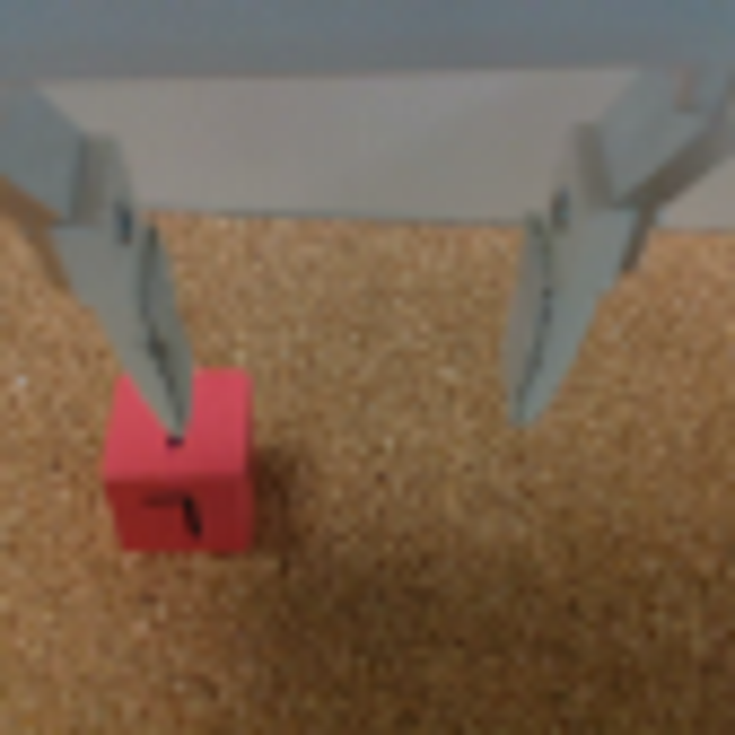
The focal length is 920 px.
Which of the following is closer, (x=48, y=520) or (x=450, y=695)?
(x=450, y=695)

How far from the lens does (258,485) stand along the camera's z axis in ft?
0.86

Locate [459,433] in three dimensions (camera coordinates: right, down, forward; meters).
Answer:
(0.025, 0.019, 0.278)

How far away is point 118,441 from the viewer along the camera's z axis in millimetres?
227

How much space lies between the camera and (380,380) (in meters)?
0.29

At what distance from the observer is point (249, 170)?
0.33 metres

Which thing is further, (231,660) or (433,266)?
(433,266)

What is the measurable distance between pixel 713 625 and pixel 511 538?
55 millimetres

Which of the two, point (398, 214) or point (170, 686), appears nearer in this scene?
point (170, 686)

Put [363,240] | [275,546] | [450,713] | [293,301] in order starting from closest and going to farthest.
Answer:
[450,713] → [275,546] → [293,301] → [363,240]

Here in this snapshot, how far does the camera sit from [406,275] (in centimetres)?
32.3

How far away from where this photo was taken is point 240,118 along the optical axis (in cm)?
31.9

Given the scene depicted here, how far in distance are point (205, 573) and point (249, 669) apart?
29 mm

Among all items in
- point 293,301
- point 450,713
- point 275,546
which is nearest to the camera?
point 450,713

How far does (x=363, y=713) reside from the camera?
220 mm

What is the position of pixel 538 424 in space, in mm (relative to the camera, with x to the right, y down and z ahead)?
(49, 17, 280)

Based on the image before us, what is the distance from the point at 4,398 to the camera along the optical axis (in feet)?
0.91

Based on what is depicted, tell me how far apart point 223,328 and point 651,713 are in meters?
0.17

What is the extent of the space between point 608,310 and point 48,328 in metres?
0.19

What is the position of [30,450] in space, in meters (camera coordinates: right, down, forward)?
(-0.099, 0.024, 0.266)

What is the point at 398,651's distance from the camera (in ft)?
0.76

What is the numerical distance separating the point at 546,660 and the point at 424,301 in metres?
0.13

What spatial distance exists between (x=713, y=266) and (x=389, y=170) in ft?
0.40
